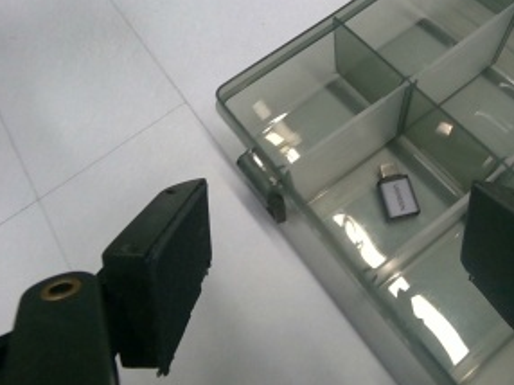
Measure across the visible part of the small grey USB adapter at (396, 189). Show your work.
True span: about 1.5 cm
Opposite edges: (380, 196), (411, 185)
Span in pixels = sqrt((411 - 380)^2 + (196 - 185)^2) = 33 px
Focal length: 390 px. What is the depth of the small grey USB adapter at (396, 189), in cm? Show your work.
Depth = focal length * true span / span in pixels = 390 * 1.5 / 33 = 17.7 cm
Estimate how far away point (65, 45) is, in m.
0.243
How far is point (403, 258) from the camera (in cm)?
16.3
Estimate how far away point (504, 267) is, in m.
0.086
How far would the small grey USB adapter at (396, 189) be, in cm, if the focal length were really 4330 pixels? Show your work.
Depth = focal length * true span / span in pixels = 4330 * 1.5 / 33 = 196.8 cm
